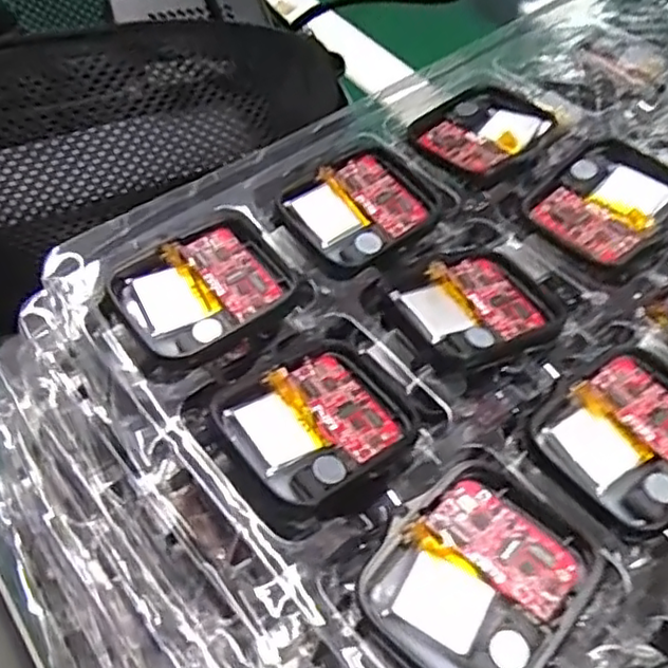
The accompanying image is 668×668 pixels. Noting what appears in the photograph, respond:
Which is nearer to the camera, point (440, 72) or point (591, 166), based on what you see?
point (591, 166)

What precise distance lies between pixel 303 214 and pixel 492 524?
10.4cm

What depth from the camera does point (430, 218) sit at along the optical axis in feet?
0.675

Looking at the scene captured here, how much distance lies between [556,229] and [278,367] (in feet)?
0.312

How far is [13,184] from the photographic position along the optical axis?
27.6 cm

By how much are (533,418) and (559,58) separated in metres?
0.172

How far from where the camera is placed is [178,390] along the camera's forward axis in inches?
6.39

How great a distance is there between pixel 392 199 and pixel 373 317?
0.044 m

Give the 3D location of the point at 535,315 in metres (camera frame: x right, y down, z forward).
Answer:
(0.054, -0.005, 0.186)

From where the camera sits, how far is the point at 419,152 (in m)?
0.229

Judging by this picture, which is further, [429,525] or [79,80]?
[79,80]

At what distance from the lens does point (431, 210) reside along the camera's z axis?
206 mm

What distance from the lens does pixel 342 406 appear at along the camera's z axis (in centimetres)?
16.8

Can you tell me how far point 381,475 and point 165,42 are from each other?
21.3 cm

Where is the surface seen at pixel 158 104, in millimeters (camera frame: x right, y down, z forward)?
(-74, -97, 291)

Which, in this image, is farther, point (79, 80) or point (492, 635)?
point (79, 80)

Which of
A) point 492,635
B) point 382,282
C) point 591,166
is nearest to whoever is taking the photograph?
point 492,635

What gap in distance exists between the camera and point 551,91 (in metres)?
0.255

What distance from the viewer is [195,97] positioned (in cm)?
29.8

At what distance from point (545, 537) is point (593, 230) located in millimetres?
98

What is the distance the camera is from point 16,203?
27.8 centimetres

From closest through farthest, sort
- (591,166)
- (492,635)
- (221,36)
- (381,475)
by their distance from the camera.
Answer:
(492,635) → (381,475) → (591,166) → (221,36)

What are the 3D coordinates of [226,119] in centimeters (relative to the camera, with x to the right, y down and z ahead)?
(-4.8, -9.6, 30.8)
